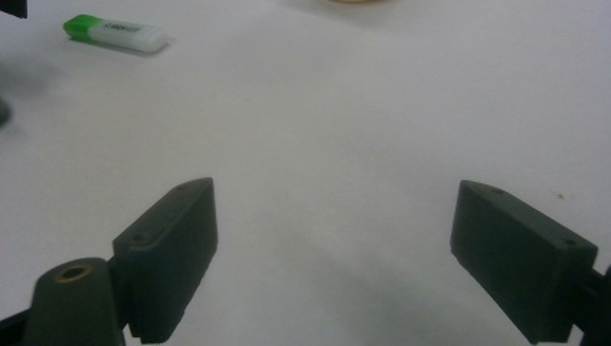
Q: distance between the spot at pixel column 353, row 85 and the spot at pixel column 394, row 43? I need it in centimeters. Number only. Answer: 5.6
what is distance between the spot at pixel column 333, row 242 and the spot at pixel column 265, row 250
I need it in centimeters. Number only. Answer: 3.3
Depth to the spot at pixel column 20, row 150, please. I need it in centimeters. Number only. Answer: 21.5
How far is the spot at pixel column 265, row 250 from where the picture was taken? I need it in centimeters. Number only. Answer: 15.2
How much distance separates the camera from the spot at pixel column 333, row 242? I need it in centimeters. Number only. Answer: 15.0
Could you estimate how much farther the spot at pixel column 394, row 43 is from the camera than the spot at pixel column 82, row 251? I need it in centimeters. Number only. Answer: 7.5
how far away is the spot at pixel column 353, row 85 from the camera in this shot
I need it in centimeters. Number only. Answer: 21.5
